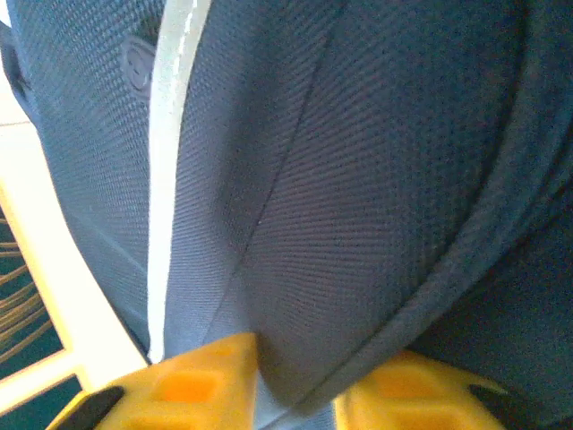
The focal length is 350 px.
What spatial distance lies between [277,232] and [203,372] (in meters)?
0.03

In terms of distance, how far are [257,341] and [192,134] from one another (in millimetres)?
53

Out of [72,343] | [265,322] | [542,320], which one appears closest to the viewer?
[542,320]

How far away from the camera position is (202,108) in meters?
0.08

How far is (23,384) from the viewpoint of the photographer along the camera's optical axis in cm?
54.3

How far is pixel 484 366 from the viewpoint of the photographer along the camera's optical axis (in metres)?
0.06

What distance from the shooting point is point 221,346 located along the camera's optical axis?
8.1cm

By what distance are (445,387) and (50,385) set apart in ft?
2.24

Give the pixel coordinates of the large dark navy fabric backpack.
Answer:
(403,179)

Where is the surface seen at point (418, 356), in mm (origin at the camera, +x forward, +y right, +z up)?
(70, 26, -27)

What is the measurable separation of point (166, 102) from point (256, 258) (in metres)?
0.04

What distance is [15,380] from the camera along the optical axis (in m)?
0.54

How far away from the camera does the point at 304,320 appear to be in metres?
0.07

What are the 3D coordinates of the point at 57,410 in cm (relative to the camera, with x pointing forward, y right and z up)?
(55.4, -36.1, -30.3)

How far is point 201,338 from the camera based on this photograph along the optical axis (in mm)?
119

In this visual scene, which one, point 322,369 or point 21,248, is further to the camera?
point 21,248

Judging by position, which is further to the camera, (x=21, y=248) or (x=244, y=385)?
(x=21, y=248)

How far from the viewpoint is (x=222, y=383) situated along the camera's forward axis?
0.07m
